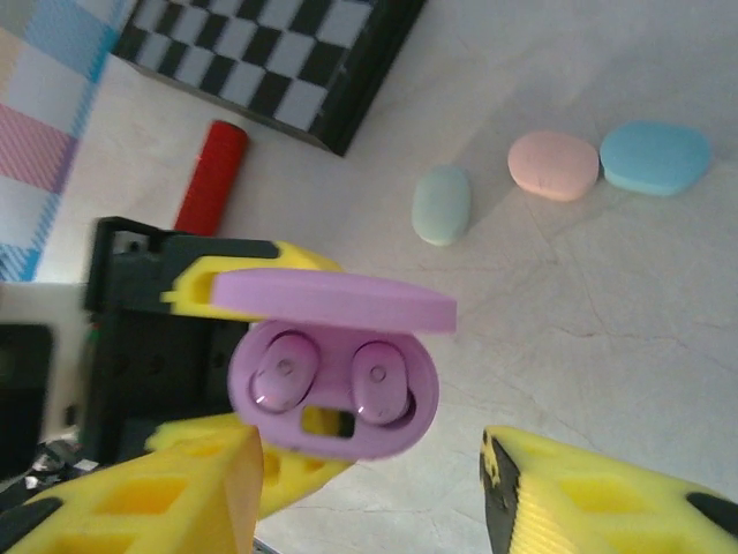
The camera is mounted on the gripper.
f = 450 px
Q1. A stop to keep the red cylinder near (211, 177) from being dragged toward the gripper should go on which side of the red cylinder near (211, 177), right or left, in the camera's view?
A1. Right

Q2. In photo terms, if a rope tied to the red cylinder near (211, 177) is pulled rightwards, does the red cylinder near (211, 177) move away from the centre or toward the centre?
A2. Toward the centre

